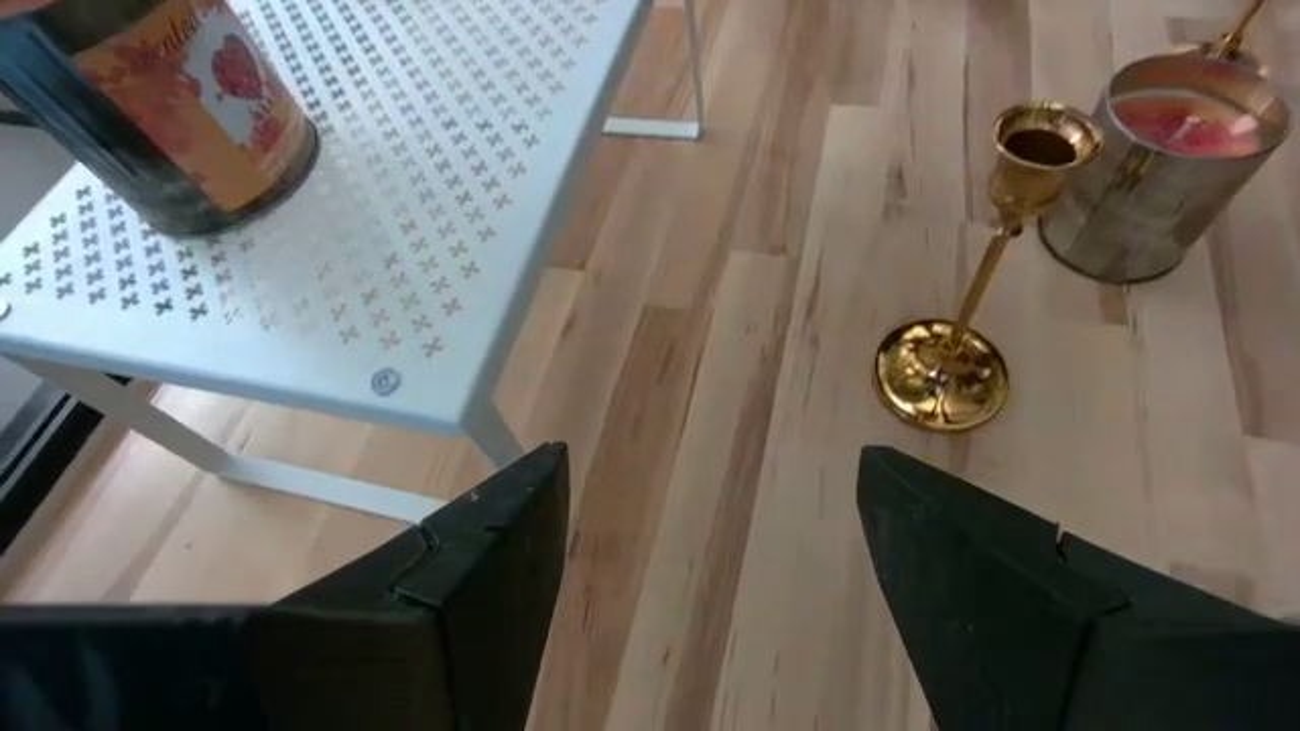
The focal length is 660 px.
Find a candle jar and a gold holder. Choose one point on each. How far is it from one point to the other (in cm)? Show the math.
Candle jar: at (1193, 118), depth ≈ 32.8 cm
Gold holder: at (941, 366), depth ≈ 33.8 cm
Difference in the image plane ≈ 17.5 cm
Depth difference = 33.8 - 32.8 = 1.0 cm
Distance = √(difference in the image plane² + depth difference²) = √(17.5² + 1.0²) = 17.5 cm
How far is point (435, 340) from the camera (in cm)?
21.2
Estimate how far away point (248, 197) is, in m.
0.249
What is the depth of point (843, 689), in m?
0.281
